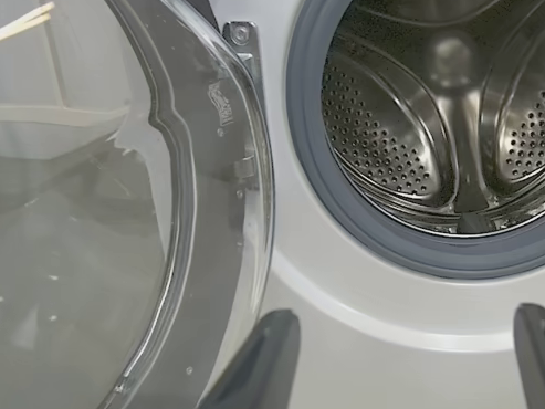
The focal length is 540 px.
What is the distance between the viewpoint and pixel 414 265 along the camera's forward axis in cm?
50.8

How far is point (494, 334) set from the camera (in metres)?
0.516

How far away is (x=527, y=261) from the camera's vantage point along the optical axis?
0.482 metres

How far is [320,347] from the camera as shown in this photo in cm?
54.5

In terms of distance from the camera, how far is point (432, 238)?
50.8 centimetres

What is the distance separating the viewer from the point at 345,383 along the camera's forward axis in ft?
1.834

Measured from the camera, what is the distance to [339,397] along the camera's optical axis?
1.864 feet

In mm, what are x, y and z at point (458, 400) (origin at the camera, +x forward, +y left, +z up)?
(541, -192, -211)

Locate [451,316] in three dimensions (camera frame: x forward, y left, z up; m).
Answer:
(0.521, -0.177, -0.115)

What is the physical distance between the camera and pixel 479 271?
0.498 metres

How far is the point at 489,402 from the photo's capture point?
0.535 meters
